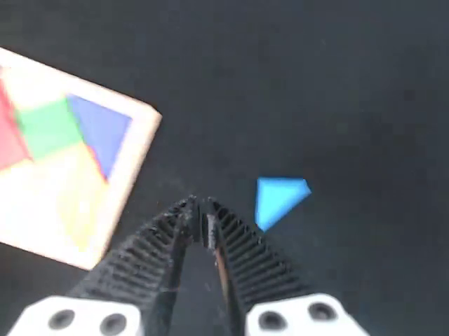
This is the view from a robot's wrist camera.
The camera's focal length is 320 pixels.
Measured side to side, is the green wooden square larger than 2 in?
no

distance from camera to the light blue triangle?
8.9 in

